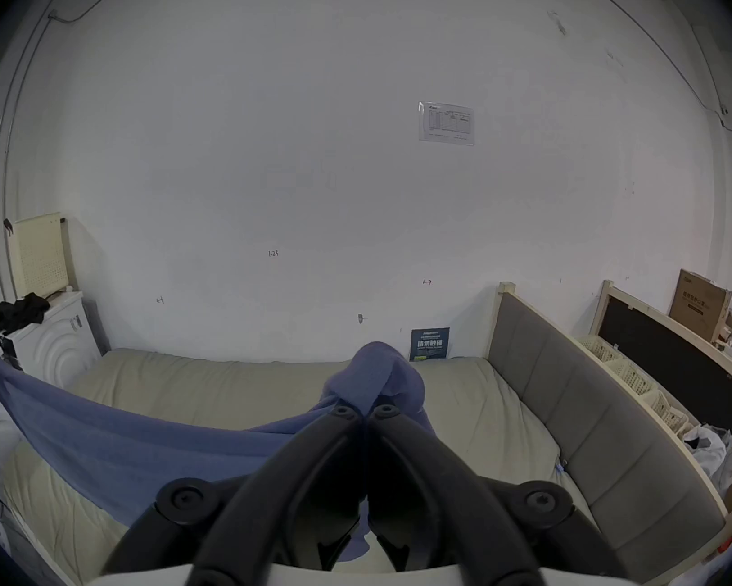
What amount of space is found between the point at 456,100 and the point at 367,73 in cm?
36.1

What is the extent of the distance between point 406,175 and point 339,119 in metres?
0.330

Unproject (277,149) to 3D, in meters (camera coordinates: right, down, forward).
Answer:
(-0.330, -0.533, 0.821)

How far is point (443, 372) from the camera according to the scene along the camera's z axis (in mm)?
989

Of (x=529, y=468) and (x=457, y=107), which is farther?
(x=457, y=107)

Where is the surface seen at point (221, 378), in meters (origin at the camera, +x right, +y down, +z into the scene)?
(-0.598, 0.356, 0.917)

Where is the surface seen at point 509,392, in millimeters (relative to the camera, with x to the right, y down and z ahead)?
(521, 365, 794)

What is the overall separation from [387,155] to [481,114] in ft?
1.435

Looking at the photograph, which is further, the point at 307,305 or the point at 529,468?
the point at 307,305

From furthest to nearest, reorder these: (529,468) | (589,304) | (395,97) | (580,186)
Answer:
(589,304)
(580,186)
(395,97)
(529,468)

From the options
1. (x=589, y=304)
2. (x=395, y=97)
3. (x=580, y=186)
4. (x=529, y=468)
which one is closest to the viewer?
(x=529, y=468)

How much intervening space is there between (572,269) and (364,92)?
127.0 cm

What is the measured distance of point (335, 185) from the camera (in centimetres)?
88.3

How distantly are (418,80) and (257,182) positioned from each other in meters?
0.735

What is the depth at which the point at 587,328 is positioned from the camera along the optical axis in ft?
3.850

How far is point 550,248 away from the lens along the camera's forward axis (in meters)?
0.995

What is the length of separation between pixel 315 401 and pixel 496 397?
2.121 ft

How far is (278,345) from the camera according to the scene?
1.099m

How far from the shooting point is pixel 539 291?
42.04 inches

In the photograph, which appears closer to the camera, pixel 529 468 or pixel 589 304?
pixel 529 468

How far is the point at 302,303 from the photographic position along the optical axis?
103.9cm

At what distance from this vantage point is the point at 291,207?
2.961ft

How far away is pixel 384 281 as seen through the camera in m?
1.021
